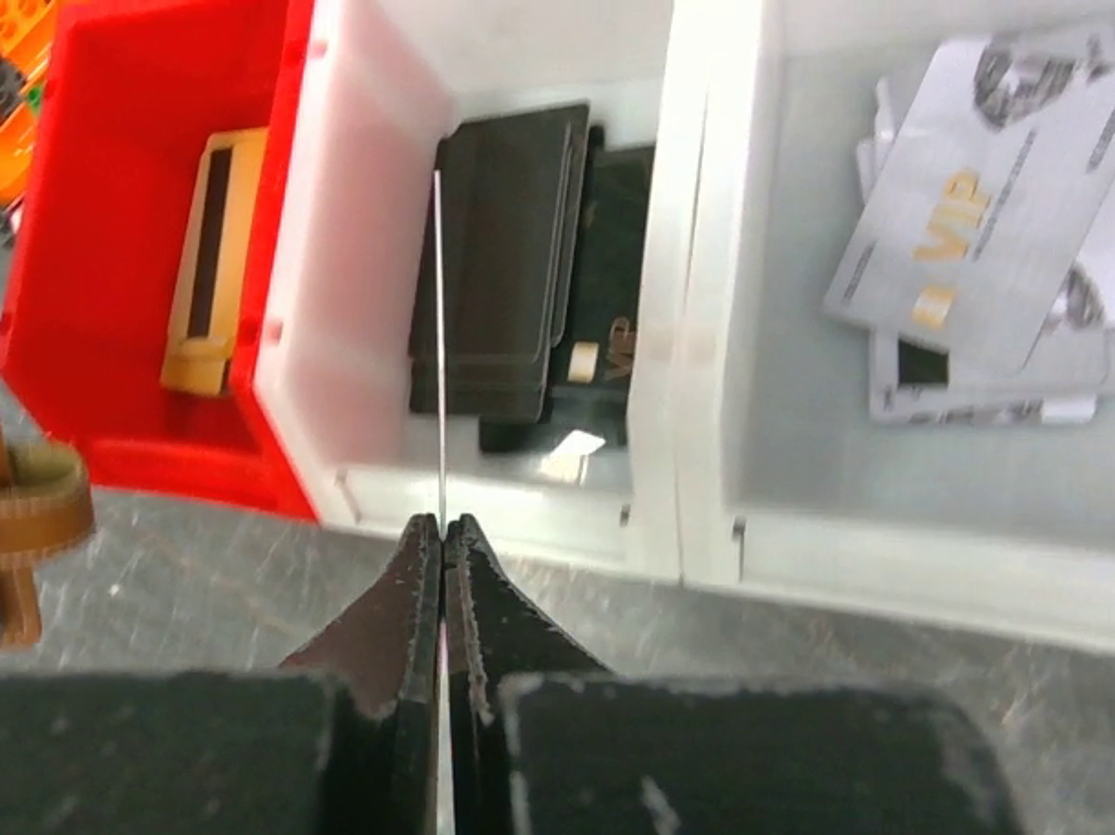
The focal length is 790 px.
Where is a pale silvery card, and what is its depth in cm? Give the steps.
Pixel: (1019, 126)
Endpoints: (922, 342), (1052, 57)
Apparent span = √((1052 - 922)² + (342 - 57)²) = 313 px
Real span ≈ 8.5 cm
Distance = focal length · real span / apparent span = 790 · 8.5 / 313 = 21.5 cm
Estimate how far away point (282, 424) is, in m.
0.239
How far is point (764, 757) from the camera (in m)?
0.032
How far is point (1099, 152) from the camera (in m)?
0.210
